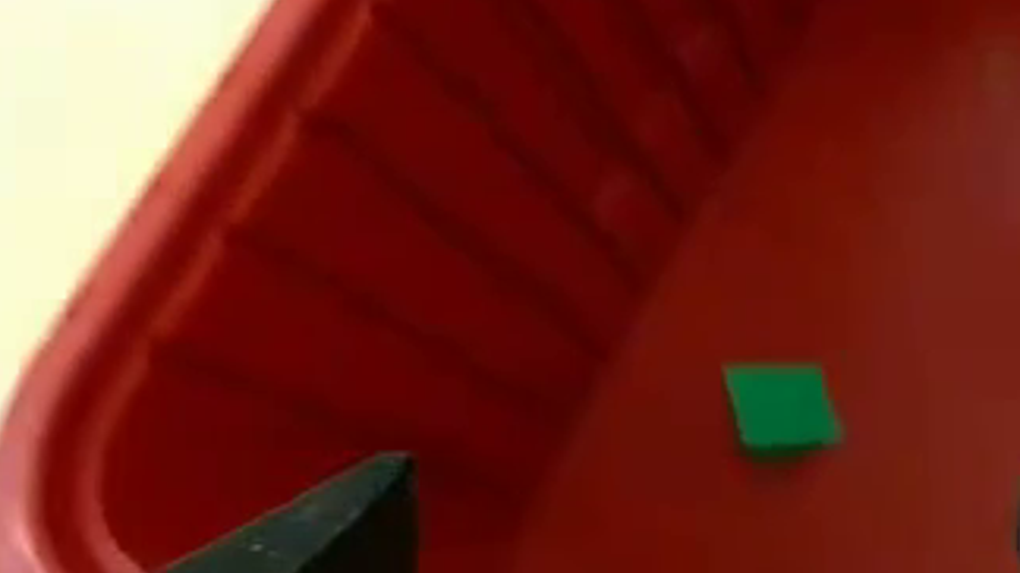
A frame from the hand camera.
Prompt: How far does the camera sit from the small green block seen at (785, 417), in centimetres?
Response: about 36.2 cm

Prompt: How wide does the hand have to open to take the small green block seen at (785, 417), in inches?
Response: about 1.4 in

